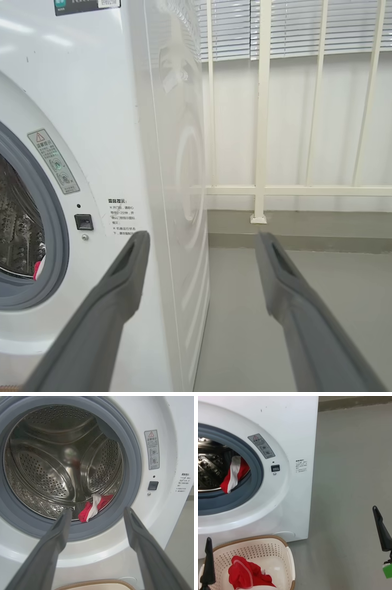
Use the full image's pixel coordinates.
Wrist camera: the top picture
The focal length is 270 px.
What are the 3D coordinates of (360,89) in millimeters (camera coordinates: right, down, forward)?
(720, -464, 1193)

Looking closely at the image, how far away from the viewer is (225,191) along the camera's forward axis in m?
1.337

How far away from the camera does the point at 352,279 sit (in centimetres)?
97.1

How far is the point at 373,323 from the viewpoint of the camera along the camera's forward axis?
2.491 ft

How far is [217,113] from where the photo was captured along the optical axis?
52.64 inches

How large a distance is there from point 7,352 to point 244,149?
1.188m

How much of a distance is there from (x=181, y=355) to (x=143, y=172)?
347mm

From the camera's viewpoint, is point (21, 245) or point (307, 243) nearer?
point (21, 245)

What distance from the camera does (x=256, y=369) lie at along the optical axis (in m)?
0.632

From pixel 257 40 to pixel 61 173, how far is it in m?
1.175

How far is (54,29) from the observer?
0.266 metres

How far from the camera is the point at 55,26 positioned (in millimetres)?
265

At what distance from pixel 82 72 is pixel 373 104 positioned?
1305mm

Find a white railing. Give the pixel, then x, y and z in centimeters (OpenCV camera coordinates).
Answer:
[263,109], at (28.5, -36.6, 116.4)

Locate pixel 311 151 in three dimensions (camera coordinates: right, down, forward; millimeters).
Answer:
(504, -194, 1195)

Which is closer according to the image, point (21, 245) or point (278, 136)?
point (21, 245)

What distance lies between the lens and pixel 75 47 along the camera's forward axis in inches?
10.56
